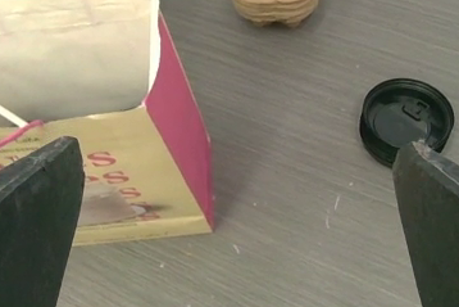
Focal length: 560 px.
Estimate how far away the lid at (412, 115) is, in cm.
58.4
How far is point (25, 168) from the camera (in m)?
0.117
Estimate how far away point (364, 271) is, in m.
0.537
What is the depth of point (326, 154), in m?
0.610
